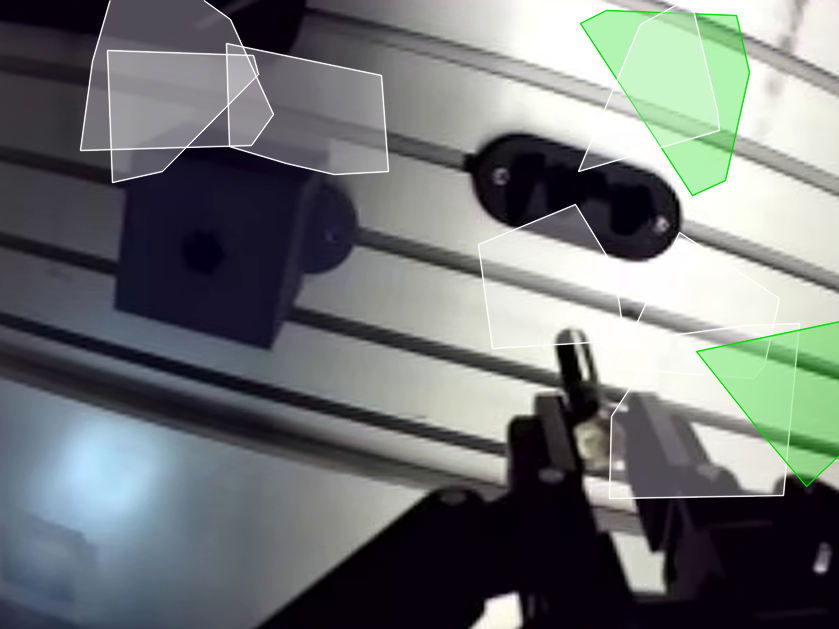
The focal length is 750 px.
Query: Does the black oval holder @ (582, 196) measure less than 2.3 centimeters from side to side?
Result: no
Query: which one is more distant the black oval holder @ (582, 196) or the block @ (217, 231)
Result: The black oval holder is further.
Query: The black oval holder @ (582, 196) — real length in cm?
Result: About 10.8 centimeters.
